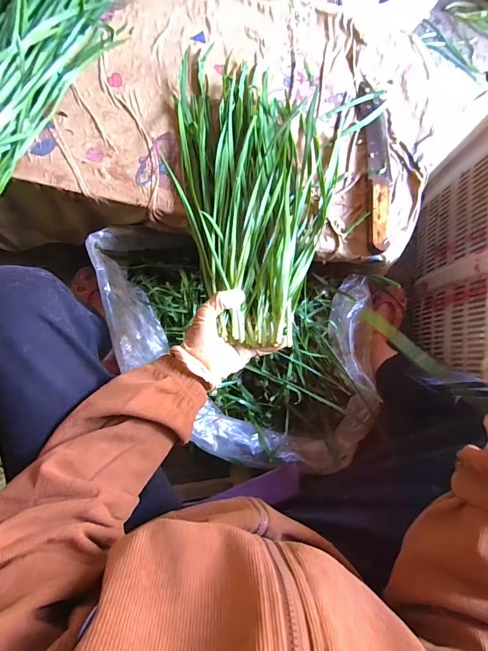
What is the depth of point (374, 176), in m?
0.498
